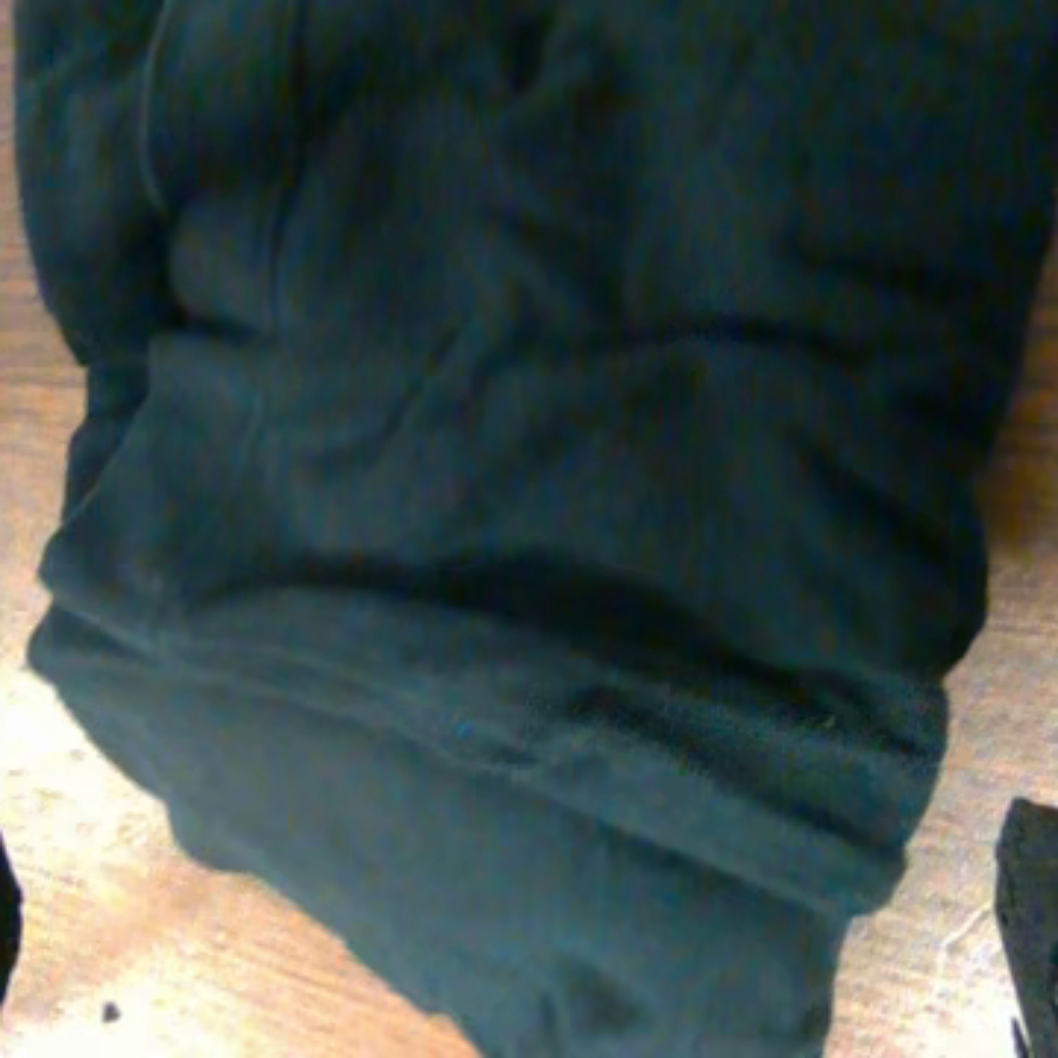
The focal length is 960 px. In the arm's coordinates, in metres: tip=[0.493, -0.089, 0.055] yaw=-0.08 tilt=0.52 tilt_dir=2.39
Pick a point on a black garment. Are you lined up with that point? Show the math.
Black garment: pixel (539, 280)
Going straight down, the gripper lands at: (568, 768)
Offset right in the image ≈ -0.009 m
Offset up in the image ≈ 0.063 m
Image right, in the arm's axes = (cos(yaw), sin(yaw)) = (cos(-0.08), sin(-0.08)) = (0.997, -0.080)
Image up, in the arm's axes = (-sin(yaw), cos(yaw)) = (0.080, 0.997)
Move = offset right × image right + offset up × image up = -0.009 × (0.997, -0.080) + 0.063 × (0.080, 0.997) = (-0.004, 0.064) m
Target = tip + move = (0.493, -0.089) + (-0.004, 0.064) = (0.489, -0.025) m
Distance to move = √((-0.004)² + 0.064²) = 0.064 m
Lined up (within 0.02 m)? 0.064 ≥ 0.02, so no
